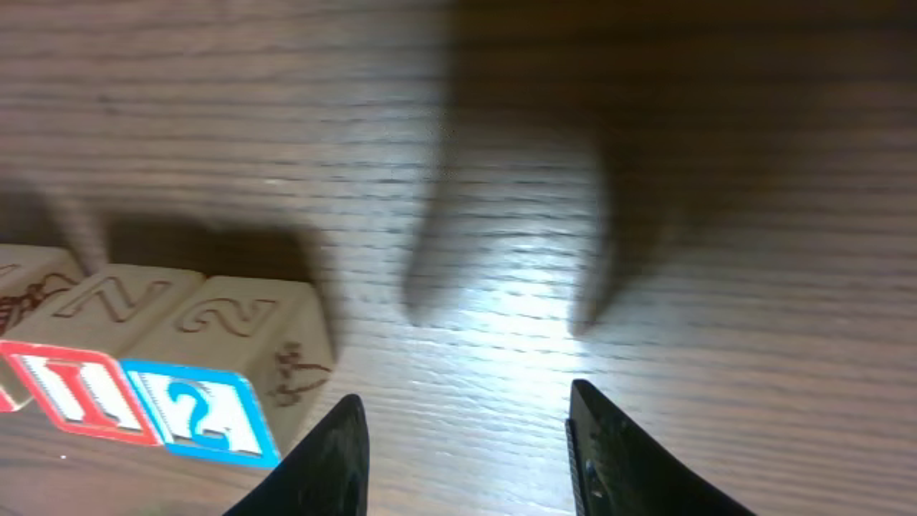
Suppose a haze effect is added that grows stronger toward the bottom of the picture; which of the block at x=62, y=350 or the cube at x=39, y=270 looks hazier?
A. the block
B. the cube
A. the block
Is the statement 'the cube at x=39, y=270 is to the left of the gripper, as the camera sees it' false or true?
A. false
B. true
B. true
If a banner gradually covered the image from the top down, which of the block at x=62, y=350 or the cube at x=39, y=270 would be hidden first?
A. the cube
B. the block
A. the cube
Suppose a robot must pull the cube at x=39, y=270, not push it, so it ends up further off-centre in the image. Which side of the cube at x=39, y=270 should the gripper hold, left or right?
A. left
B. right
A. left
